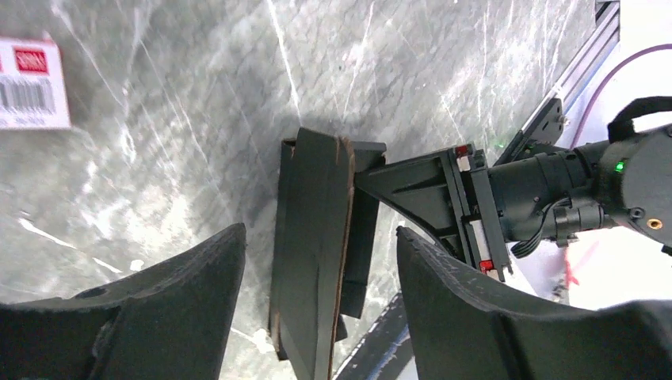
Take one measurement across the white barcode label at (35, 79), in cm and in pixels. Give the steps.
True span: about 3.8 cm
Edge pixels: (35, 40), (35, 129)
Apparent span = 129 - 40 = 89 px
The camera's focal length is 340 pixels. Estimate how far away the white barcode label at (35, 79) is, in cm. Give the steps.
Distance = focal length * true span / apparent span = 340 * 3.8 / 89 = 14.5 cm
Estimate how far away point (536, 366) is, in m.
0.053
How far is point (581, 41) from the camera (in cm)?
47.9
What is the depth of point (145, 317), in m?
0.071
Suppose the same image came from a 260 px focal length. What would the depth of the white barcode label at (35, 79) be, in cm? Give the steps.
Distance = focal length * true span / apparent span = 260 * 3.8 / 89 = 11.1 cm
